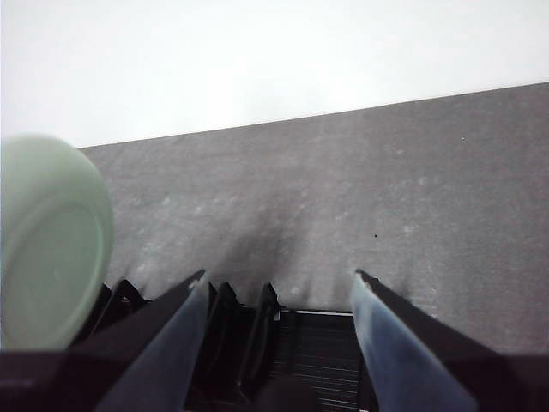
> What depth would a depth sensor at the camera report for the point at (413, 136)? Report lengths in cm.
59.3
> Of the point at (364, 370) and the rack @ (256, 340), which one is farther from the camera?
rack @ (256, 340)
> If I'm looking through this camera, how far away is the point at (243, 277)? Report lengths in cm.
51.2
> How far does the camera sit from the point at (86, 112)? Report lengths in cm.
84.9
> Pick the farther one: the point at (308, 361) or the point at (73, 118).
point at (73, 118)
